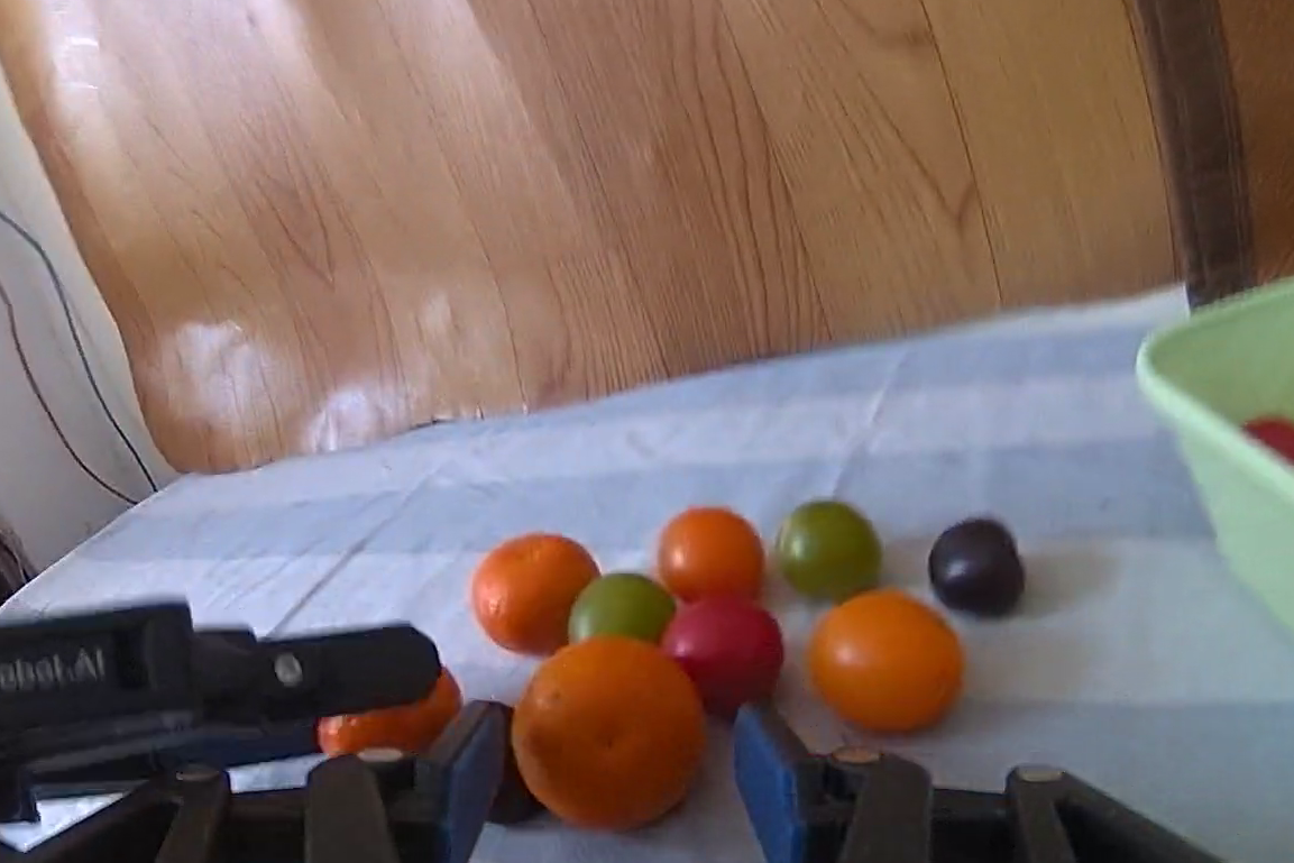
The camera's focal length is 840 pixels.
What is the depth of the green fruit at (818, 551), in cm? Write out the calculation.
Real size ≈ 2.8 cm
Opposite edges: (777, 551), (881, 551)
Size in pixels = 881 − 777 = 104 px
Distance = focal length × real size ÷ size in pixels = 840 × 2.8 ÷ 104 = 22.6 cm
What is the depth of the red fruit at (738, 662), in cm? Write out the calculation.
Real size ≈ 2.9 cm
Opposite edges: (694, 601), (765, 698)
Size in pixels = √((765 − 694)² + (698 − 601)²) = 120 px
Distance = focal length × real size ÷ size in pixels = 840 × 2.9 ÷ 120 = 20.3 cm
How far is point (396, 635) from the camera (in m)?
0.170
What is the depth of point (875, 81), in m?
0.326
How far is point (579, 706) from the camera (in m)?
0.168
